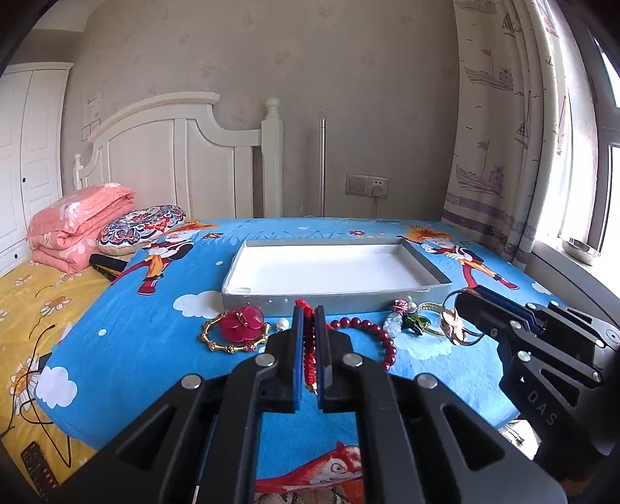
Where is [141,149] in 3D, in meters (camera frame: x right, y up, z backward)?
(-0.859, 0.539, -0.912)

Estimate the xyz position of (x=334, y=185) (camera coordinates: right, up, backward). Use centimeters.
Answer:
(10.4, 28.5, -94.9)

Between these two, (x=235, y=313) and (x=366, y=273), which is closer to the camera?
(x=235, y=313)

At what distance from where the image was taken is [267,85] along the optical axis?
2.664 ft

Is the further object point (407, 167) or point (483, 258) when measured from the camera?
point (407, 167)

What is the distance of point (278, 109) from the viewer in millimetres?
852

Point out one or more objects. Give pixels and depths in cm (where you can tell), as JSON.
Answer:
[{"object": "red braided bracelet", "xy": [309, 344]}, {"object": "yellow floral sheet", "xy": [35, 310]}, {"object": "dark red bead bracelet", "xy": [371, 330]}, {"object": "white headboard", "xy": [186, 154], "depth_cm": 91.0}, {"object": "pearl", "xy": [281, 322], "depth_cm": 24.6}, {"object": "folded pink quilt", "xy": [78, 225]}]

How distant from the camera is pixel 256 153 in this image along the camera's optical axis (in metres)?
0.898

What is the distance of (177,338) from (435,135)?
1.072 m

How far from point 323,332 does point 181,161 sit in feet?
3.678

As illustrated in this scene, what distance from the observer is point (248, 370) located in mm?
68

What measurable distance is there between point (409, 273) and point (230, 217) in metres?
0.838

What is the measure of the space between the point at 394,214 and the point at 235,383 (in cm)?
100.6

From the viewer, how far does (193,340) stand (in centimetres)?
22.2

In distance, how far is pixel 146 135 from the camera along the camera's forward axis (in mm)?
880

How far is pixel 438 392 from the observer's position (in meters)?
0.055

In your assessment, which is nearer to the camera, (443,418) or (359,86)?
(443,418)

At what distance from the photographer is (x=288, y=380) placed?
0.068m
